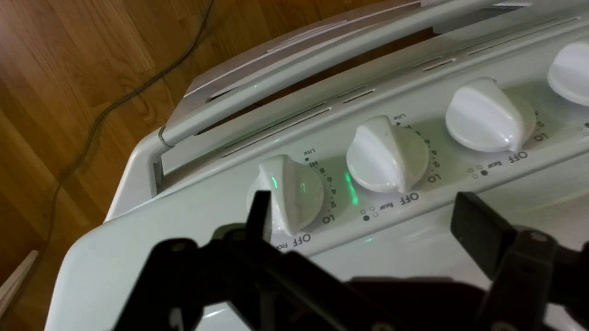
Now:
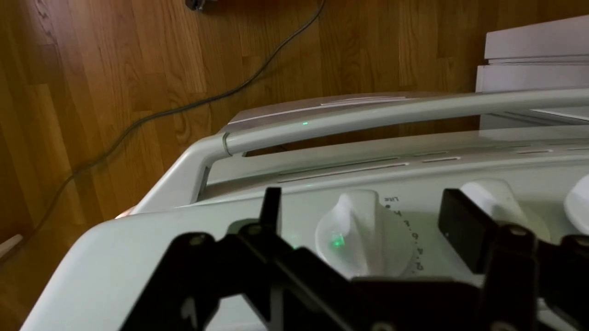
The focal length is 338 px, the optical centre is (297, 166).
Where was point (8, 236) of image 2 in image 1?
[25, 253]
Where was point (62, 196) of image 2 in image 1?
[59, 206]
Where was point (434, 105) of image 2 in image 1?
[335, 51]
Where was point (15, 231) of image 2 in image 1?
[30, 248]
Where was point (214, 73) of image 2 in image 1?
[157, 45]
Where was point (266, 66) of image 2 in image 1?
[206, 23]
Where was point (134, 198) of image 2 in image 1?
hidden
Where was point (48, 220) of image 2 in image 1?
[54, 230]
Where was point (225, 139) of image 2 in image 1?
[161, 135]
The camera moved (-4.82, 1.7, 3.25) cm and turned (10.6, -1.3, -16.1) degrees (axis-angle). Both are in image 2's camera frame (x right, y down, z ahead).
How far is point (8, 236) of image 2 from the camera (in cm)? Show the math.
Same point in image 1: (25, 253)
Lens distortion: small
With the camera's turn undone = (25, 253) rotated by (-10.6, 1.3, 16.1) degrees = (3, 238)
Parallax in x = 3 - 8 = -5 px, too small to triangulate
Estimated depth ~ 115.1 cm
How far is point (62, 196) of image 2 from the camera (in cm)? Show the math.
Same point in image 1: (59, 206)
Lens distortion: small
With the camera's turn undone = (59, 206) rotated by (-10.6, 1.3, 16.1) degrees = (55, 201)
Parallax in x = 55 - 62 = -7 px, too small to triangulate
Estimated depth ~ 111.2 cm
